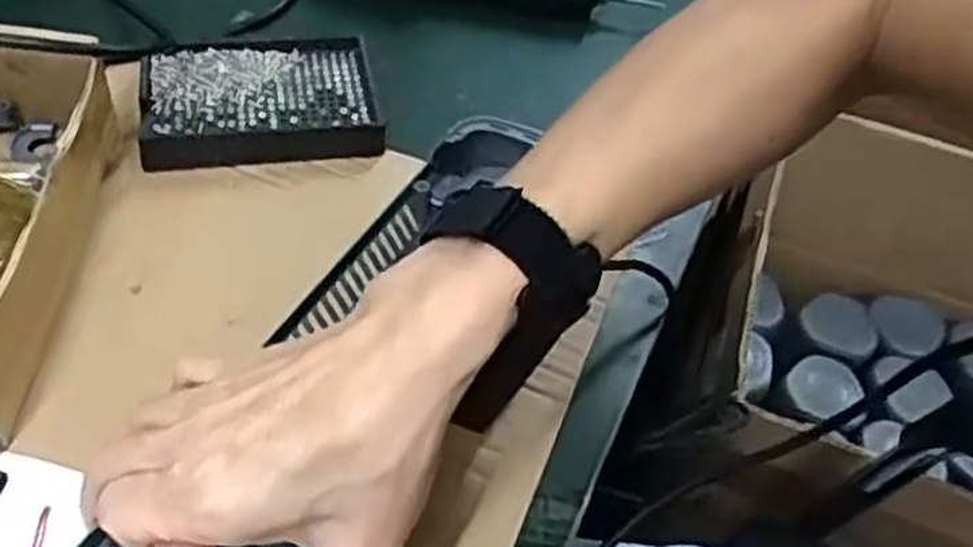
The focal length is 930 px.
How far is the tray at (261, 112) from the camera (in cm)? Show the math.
Edge pixels: (138, 111), (374, 95)
Real size: about 13.7 cm
Apparent size = sqrt((374 - 138)^2 + (111 - 95)^2) = 237 px
Distance from the camera = focal length * real size / apparent size = 930 * 13.7 / 237 = 53.8 cm
